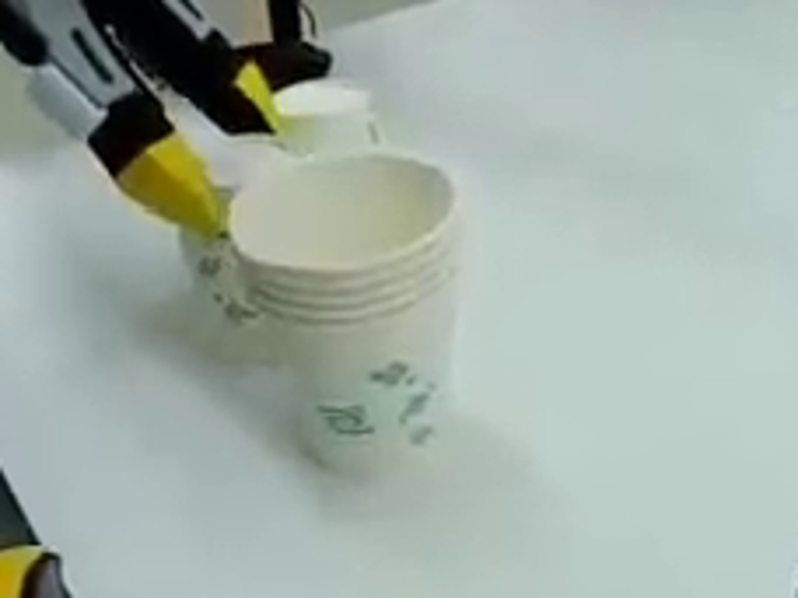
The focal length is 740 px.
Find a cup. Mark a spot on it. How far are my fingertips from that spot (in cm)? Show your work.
Where the fingertips would meet: pixel (482, 517), depth ≈ 12.8 cm
Cup: pixel (376, 312), depth ≈ 22.9 cm
Ahead = object depth - fingertip depth = 22.9 - 12.8 = 10.1 cm
Right of the fingertips ≈ -2.5 cm
Down from the fingertips ≈ -2.5 cm
Distance = sqrt(ahead^2 + right^2 + down^2) = sqrt(10.1^2 + (-2.5)^2 + (-2.5)^2) = 10.7 cm
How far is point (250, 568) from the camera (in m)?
0.230
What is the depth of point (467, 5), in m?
0.853
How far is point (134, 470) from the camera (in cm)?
27.0
